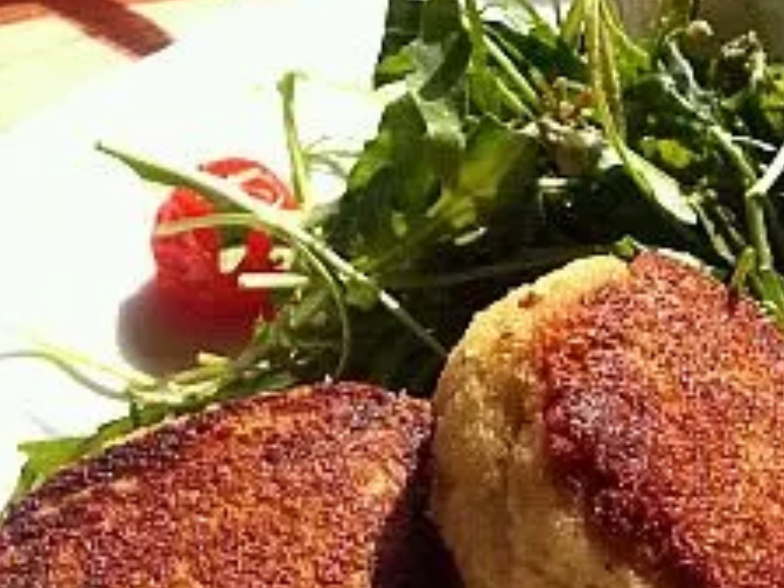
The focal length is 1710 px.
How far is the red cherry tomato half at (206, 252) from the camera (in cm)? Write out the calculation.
Edge pixels: (222, 157), (222, 336)
True size ≈ 3.1 cm
Size in the image = 336 − 157 = 179 px
Distance = focal length × true size ÷ size in the image = 1710 × 3.1 ÷ 179 = 29.6 cm
